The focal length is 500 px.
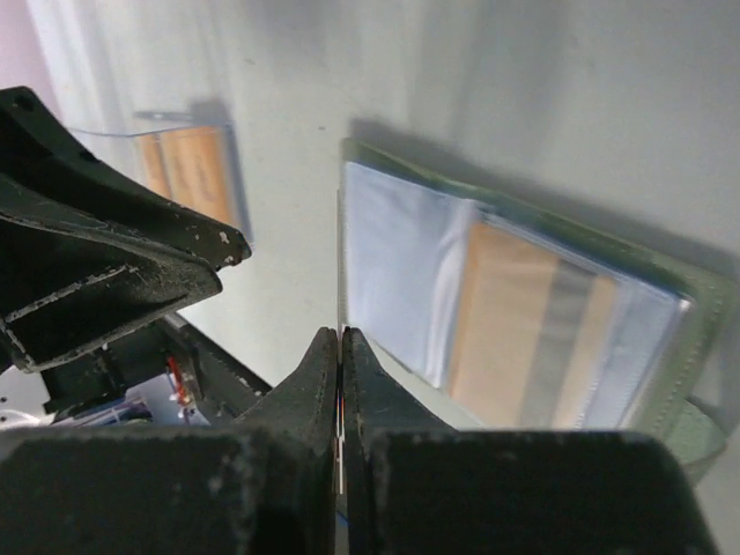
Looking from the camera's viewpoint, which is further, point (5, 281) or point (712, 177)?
point (5, 281)

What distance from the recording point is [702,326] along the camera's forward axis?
143mm

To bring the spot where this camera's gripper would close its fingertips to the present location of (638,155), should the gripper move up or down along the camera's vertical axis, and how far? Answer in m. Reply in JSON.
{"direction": "up", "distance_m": 0.052}

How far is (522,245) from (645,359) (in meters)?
0.05

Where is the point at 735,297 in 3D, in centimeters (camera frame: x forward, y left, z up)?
(13.5, -9.6, -0.5)

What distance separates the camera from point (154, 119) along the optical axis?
410mm

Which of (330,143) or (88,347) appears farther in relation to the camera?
(330,143)

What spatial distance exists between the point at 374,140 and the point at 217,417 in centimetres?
41.9

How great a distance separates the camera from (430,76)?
185mm

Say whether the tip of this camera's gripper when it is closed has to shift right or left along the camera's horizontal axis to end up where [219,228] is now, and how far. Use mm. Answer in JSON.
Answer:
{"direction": "left", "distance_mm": 52}

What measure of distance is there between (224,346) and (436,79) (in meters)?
0.35

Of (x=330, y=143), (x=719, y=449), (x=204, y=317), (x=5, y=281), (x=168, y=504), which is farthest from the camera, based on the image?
(x=204, y=317)

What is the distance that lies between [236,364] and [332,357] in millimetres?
368

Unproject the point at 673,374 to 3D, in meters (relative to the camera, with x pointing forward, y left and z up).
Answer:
(0.154, -0.091, -0.029)

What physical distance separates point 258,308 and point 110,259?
201 mm

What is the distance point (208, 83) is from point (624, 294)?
0.907 ft

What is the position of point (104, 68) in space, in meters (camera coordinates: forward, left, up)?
(0.464, 0.257, 0.202)

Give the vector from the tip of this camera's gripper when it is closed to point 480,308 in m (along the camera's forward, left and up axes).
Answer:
(0.053, -0.053, 0.005)

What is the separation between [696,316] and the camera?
143 mm

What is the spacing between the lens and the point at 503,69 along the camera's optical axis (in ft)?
0.54

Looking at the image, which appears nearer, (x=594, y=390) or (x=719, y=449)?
(x=719, y=449)

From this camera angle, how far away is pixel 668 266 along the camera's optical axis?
0.14 meters

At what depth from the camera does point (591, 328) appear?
0.17 meters

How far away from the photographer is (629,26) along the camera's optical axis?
0.436 feet

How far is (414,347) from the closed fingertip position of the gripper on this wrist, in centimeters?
10.2

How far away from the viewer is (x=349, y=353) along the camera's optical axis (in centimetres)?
11.7

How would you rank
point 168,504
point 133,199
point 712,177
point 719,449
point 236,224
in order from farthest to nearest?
point 236,224 > point 133,199 > point 719,449 > point 712,177 > point 168,504
